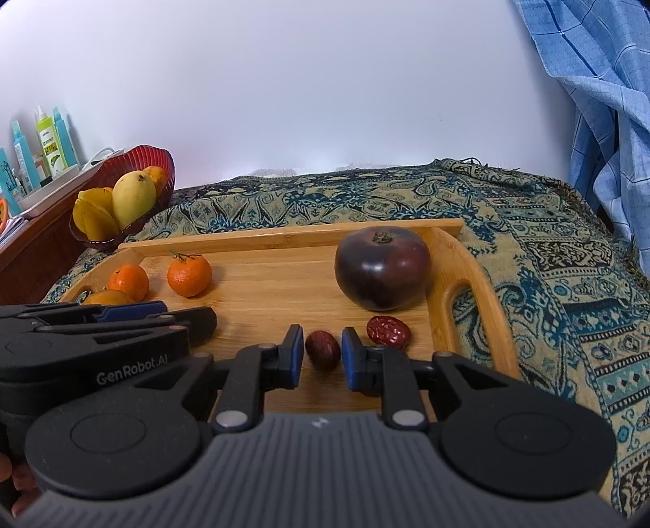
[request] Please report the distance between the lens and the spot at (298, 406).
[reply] 15.7 cm
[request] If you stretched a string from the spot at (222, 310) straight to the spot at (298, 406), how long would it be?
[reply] 10.7 cm
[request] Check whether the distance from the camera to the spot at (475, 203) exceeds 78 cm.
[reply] no
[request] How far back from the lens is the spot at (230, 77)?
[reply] 49.4 cm
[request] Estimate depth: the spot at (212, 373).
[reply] 8.4 cm
